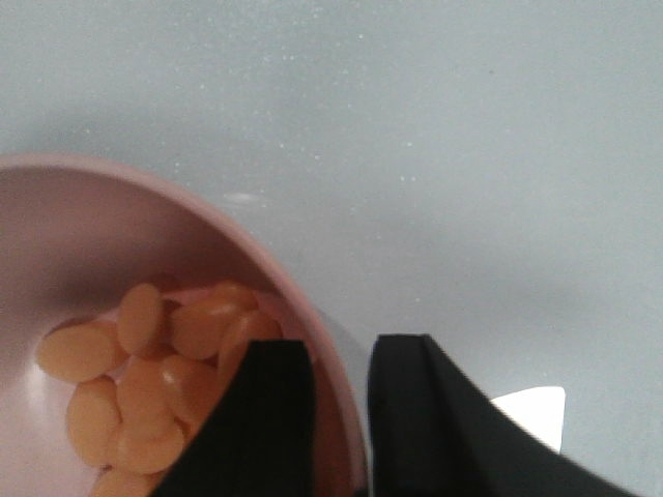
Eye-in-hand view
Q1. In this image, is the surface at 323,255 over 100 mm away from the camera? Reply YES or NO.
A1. YES

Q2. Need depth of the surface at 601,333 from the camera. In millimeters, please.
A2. It's 147 mm away.

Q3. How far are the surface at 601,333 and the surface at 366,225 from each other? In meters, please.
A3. About 0.074 m, straight-line.

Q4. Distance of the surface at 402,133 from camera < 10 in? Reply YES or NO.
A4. YES

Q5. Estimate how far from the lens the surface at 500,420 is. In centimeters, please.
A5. It's 8.2 cm away.

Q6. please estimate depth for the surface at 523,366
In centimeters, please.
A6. Around 15.0 cm.

